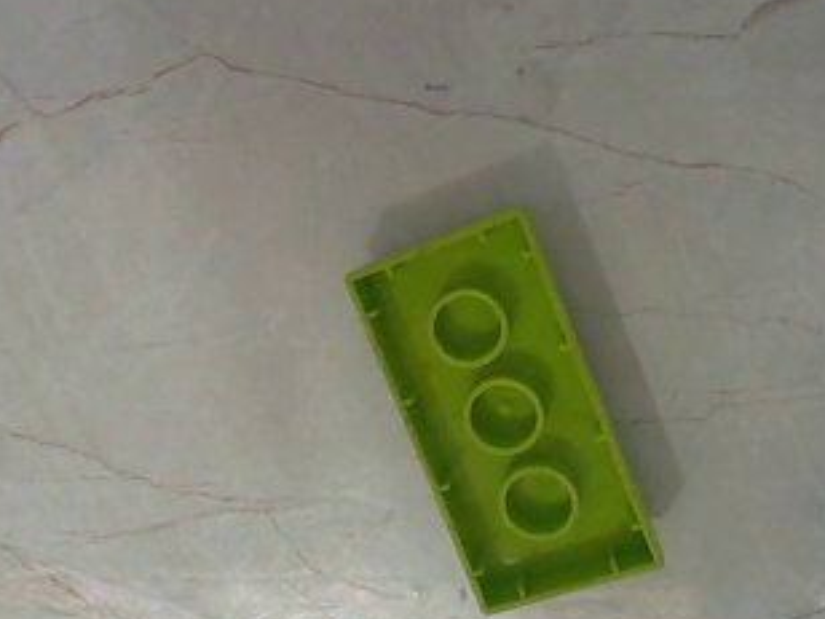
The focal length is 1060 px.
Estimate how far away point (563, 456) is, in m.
0.178
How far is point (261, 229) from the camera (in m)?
0.193
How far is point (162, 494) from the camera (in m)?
0.210
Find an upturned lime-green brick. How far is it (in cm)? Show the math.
Location: (507, 408)
Edges: (433, 241), (575, 589)
Size in the image = √((575 − 433)² + (589 − 241)²) = 376 px
Physical size ≈ 6.4 cm
Distance = focal length × physical size ÷ size in the image = 1060 × 6.4 ÷ 376 = 18.0 cm
